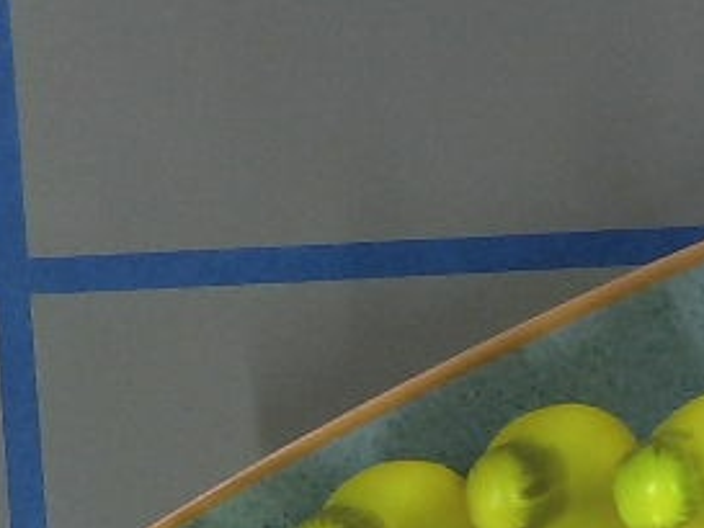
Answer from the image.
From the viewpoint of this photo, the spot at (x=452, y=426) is 27.8 cm away.
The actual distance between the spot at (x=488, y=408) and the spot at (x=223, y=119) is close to 11.5 cm.
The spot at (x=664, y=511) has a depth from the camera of 20.8 cm.
